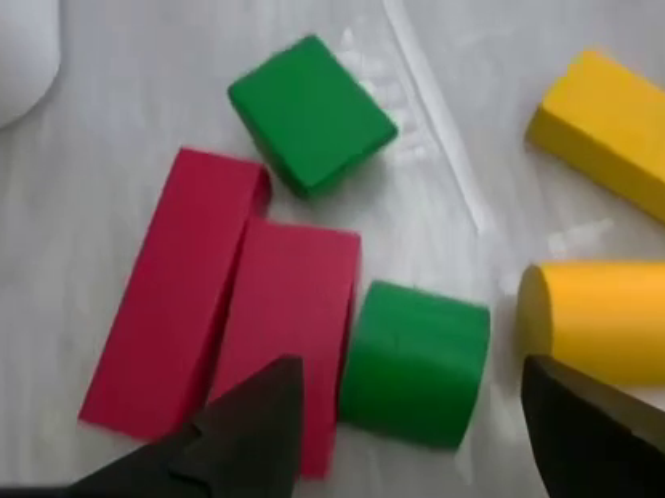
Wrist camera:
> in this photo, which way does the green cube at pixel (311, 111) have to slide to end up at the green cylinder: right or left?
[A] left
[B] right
B
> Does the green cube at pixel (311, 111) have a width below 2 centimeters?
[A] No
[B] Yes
A
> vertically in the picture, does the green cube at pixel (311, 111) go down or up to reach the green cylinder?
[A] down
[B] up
A
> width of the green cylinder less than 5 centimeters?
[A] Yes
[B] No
A
